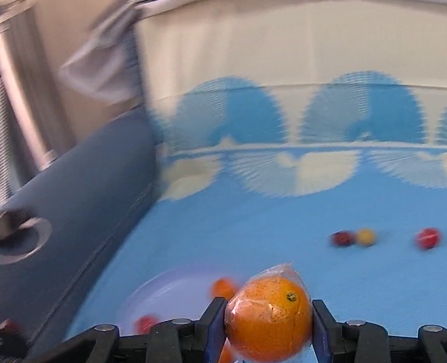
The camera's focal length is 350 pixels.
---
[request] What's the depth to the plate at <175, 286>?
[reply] The estimated depth of the plate at <175, 286> from the camera is 48.1 cm.
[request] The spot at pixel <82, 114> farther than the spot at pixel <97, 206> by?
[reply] The camera's distance to the spot at pixel <82, 114> is greater than its distance to the spot at pixel <97, 206> by 56.9 cm.
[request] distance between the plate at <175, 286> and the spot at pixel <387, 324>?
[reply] Measured in 3D, the distance from the plate at <175, 286> to the spot at pixel <387, 324> is 29.2 cm.
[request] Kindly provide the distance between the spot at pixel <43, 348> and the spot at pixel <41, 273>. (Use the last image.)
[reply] The distance from the spot at pixel <43, 348> to the spot at pixel <41, 273> is 10.4 cm.
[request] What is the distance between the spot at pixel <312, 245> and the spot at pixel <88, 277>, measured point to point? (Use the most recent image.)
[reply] The straight-line distance between the spot at pixel <312, 245> and the spot at pixel <88, 277> is 35.7 cm.
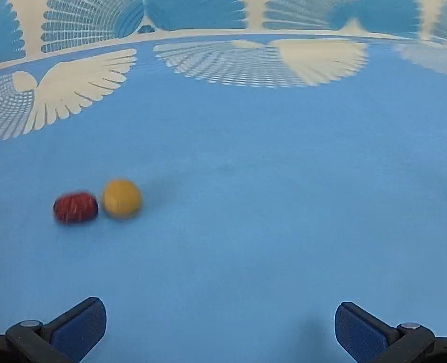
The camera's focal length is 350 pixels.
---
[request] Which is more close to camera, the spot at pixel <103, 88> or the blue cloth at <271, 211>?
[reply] Between the spot at pixel <103, 88> and the blue cloth at <271, 211>, the one that comes first in depth is the blue cloth at <271, 211>.
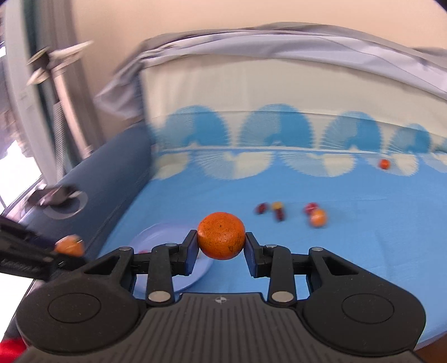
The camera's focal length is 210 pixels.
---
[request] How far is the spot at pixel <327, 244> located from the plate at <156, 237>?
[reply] A string stretched from the spot at pixel <327, 244> to the plate at <156, 237> would measure 38.7 cm.
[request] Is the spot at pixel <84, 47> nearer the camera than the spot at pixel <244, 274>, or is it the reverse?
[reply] Between the spot at pixel <84, 47> and the spot at pixel <244, 274>, the lens is nearest to the spot at pixel <244, 274>.
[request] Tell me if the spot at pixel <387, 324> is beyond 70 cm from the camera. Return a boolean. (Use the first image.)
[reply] false
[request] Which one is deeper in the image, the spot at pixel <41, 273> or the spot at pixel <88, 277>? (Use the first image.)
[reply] From the camera's viewpoint, the farther of the spot at pixel <88, 277> and the spot at pixel <41, 273> is the spot at pixel <88, 277>.
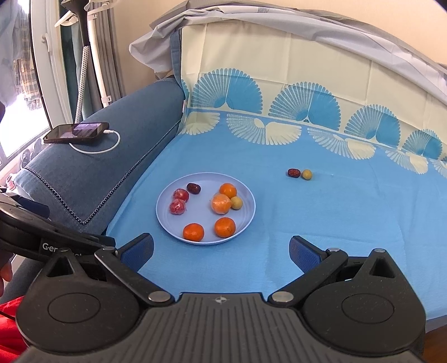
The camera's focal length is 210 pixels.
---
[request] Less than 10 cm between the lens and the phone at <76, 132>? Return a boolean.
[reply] false
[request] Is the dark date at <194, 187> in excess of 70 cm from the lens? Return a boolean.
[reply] false
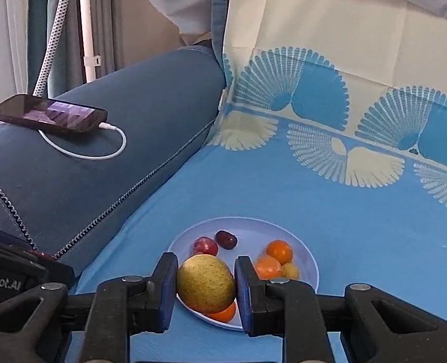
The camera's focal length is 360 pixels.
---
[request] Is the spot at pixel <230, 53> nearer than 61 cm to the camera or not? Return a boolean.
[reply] false
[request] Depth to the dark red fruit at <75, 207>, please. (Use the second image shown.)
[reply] The image puts the dark red fruit at <75, 207> at a depth of 22.2 cm.
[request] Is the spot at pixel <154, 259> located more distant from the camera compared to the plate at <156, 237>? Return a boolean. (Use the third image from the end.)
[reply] false
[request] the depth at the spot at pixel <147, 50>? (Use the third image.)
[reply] Measured from the camera, the spot at pixel <147, 50> is 66.4 cm away.
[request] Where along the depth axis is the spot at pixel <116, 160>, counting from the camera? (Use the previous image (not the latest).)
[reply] The range from the camera to the spot at pixel <116, 160> is 42.1 cm.
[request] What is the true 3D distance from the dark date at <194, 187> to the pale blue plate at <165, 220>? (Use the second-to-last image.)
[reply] The distance separating the dark date at <194, 187> and the pale blue plate at <165, 220> is roughly 10.0 cm.
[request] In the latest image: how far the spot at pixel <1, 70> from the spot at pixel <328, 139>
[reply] Going straight from the spot at pixel <1, 70> to the spot at pixel <328, 139> covers 104.9 cm.
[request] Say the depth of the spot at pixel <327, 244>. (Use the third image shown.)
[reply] The range from the camera to the spot at pixel <327, 244> is 39.3 cm.
